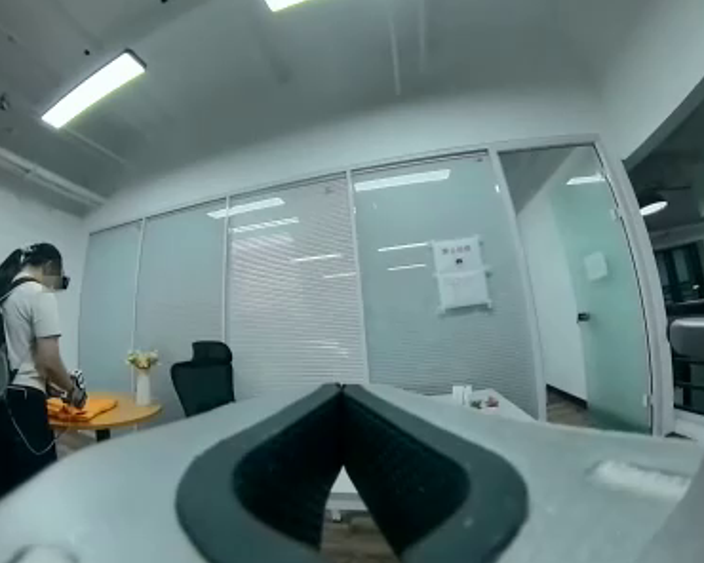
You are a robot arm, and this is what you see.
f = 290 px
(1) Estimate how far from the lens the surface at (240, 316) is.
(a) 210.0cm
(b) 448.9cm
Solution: (a)
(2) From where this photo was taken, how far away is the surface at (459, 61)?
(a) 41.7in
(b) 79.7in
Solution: (b)
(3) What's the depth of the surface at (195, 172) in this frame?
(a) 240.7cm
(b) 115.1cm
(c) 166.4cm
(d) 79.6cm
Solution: (a)
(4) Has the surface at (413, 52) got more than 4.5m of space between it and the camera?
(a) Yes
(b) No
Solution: (b)
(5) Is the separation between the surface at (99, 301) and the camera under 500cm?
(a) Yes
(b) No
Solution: (a)
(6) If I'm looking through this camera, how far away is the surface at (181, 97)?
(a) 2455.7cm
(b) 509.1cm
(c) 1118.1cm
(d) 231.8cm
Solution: (d)
